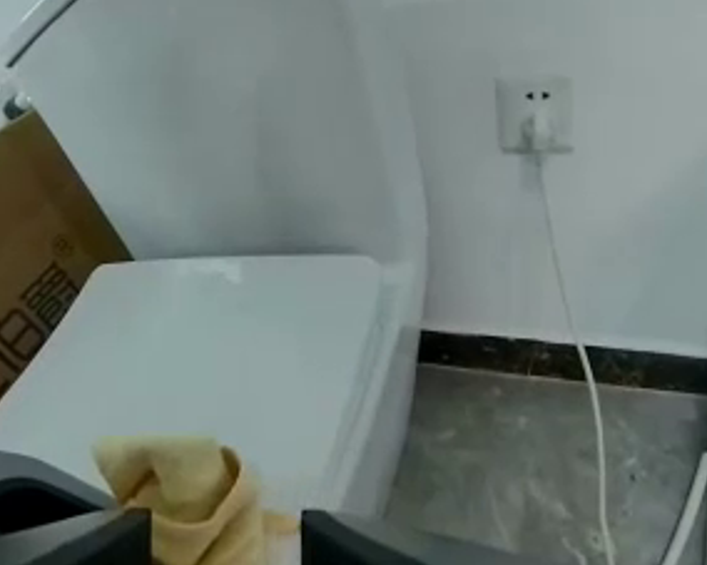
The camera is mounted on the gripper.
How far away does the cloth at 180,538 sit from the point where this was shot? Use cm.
approximately 11.4 cm
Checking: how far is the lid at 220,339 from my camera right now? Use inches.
approximately 10.7 in
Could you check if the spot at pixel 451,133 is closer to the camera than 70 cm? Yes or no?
yes
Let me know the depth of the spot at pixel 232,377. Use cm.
approximately 24.6 cm
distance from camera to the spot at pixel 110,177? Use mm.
approximately 356 mm
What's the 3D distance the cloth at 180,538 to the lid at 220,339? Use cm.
approximately 17.2 cm
